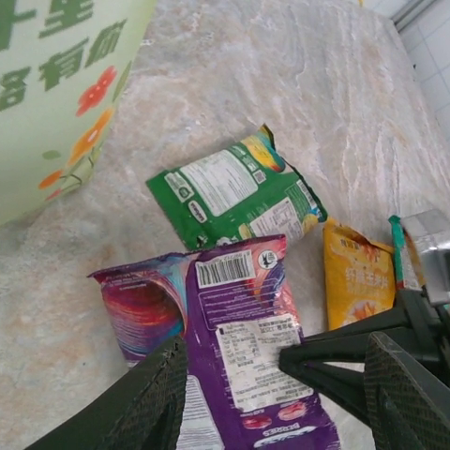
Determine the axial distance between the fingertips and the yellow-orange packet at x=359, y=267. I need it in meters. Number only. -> 0.291
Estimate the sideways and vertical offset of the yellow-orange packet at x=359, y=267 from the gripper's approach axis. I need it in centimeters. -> right by 10.0, then down by 16.8
